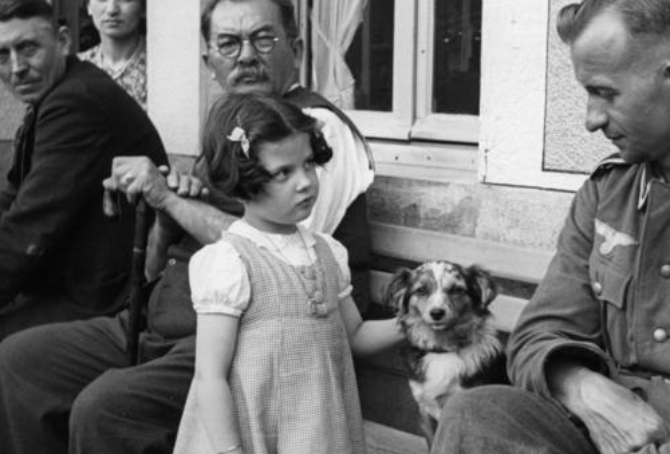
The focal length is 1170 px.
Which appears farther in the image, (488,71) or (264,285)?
(488,71)

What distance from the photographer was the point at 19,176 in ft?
14.6

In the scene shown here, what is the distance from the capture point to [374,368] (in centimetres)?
416

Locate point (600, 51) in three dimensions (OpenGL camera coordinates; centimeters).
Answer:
(54, 36, -238)

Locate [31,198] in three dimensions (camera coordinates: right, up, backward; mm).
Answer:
(-1027, 95, -4062)

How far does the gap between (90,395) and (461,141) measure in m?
1.65

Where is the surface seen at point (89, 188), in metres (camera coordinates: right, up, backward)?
(-0.84, 0.13, -4.10)

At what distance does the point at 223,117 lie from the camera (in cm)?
312

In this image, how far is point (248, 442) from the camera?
2.98 metres

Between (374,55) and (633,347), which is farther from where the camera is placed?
(374,55)

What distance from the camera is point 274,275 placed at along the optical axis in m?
3.02

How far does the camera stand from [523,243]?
3.62 m

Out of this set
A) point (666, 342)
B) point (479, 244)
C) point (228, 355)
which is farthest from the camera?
point (479, 244)

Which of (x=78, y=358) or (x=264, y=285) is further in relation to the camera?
(x=78, y=358)

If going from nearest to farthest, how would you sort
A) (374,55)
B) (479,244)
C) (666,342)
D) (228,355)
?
(666,342)
(228,355)
(479,244)
(374,55)

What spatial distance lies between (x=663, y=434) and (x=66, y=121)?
249cm

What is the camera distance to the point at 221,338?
2951mm

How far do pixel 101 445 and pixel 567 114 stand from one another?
65.7 inches

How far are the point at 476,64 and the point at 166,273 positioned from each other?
139cm

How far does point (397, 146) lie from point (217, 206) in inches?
38.9

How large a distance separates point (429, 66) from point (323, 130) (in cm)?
97

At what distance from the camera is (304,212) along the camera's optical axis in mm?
3061

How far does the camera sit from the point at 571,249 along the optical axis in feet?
9.05
